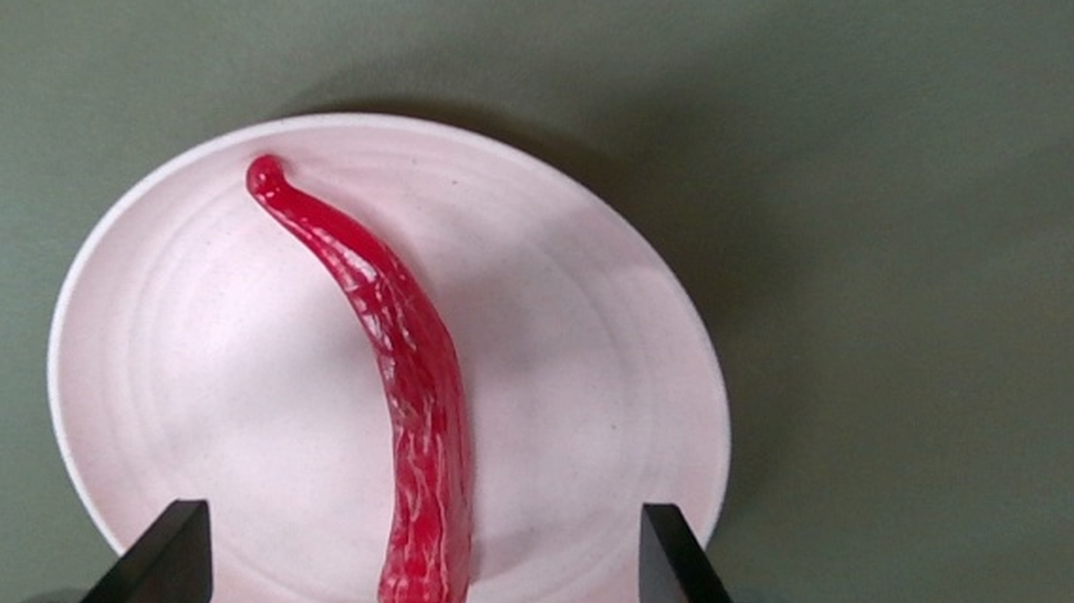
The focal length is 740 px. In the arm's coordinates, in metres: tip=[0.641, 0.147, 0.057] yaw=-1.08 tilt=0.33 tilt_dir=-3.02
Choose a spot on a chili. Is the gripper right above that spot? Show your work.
Chili: pixel (428, 411)
Where the gripper would land: (460, 389)
Gap right in the image ≈ -0.008 m
Gap up in the image ≈ -0.004 m
Image right, in the arm's axes = (cos(yaw), sin(yaw)) = (cos(-1.08), sin(-1.08)) = (0.471, -0.882)
Image up, in the arm's axes = (-sin(yaw), cos(yaw)) = (0.882, 0.471)
Move = gap right × image right + gap up × image up = -0.008 × (0.471, -0.882) + (-0.004) × (0.882, 0.471) = (-0.007, 0.005) m
New position = tip + move = (0.641, 0.147) + (-0.007, 0.005) = (0.634, 0.152) m
Length of the move = √((-0.007)² + 0.005²) = 0.009 m
Lined up (within 0.02 m)? 0.009 < 0.02, so yes
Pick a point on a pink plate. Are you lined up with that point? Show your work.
Pink plate: pixel (203, 348)
Where the gripper would land: (460, 389)
Gap right in the image ≈ -0.080 m
Gap up in the image ≈ 0.004 m
Image right, in the arm's axes = (cos(yaw), sin(yaw)) = (cos(-1.08), sin(-1.08)) = (0.471, -0.882)
Image up, in the arm's axes = (-sin(yaw), cos(yaw)) = (0.882, 0.471)
Move = gap right × image right + gap up × image up = -0.080 × (0.471, -0.882) + 0.004 × (0.882, 0.471) = (-0.034, 0.072) m
New position = tip + move = (0.641, 0.147) + (-0.034, 0.072) = (0.607, 0.219) m
Length of the move = √((-0.034)² + 0.072²) = 0.080 m
Lined up (within 0.02 m)? 0.080 ≥ 0.02, so no
